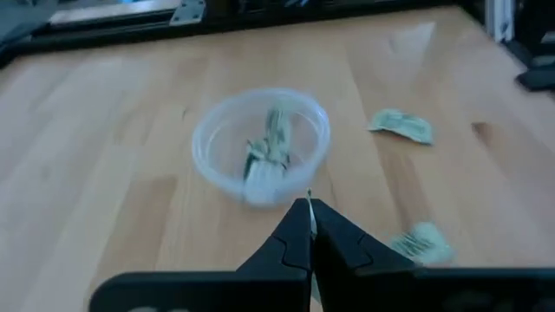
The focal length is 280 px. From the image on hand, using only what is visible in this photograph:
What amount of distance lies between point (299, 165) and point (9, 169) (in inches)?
12.26

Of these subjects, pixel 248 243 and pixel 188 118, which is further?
pixel 188 118

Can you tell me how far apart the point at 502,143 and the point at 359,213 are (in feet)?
0.515

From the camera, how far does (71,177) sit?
0.918 ft

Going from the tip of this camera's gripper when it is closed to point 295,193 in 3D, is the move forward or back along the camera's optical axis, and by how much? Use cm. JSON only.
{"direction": "forward", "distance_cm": 12.9}

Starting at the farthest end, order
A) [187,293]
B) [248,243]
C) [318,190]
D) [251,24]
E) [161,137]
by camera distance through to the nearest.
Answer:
1. [251,24]
2. [161,137]
3. [318,190]
4. [248,243]
5. [187,293]

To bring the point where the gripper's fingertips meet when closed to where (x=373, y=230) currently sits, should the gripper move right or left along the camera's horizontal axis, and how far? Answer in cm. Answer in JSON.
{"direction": "right", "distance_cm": 6.1}

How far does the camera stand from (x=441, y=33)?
1.285ft

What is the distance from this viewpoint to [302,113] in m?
0.235

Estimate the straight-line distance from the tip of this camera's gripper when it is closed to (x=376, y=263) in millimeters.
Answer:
51

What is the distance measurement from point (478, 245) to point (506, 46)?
299mm

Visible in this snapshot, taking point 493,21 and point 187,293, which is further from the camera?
point 493,21

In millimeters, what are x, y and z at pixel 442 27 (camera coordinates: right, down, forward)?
(236, -191, 402)

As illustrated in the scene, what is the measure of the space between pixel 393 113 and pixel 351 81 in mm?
72

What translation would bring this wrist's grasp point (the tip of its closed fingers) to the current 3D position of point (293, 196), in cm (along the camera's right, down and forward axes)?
(0.2, 1.2, 12.8)

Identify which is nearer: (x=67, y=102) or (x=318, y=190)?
(x=318, y=190)

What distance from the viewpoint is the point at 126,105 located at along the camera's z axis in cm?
35.1

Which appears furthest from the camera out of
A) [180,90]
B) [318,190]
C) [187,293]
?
[180,90]

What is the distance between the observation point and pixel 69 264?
218 mm

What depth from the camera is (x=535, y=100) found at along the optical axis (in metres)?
0.290

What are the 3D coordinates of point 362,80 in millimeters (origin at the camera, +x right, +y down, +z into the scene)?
(99, -95, 338)

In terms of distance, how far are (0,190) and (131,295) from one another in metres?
0.355

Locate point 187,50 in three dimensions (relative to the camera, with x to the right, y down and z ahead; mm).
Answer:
(-141, -166, 427)

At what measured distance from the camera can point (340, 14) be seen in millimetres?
444

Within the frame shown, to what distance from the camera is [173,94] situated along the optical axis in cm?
35.5

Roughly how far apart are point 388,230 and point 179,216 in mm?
169

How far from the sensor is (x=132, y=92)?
369 millimetres
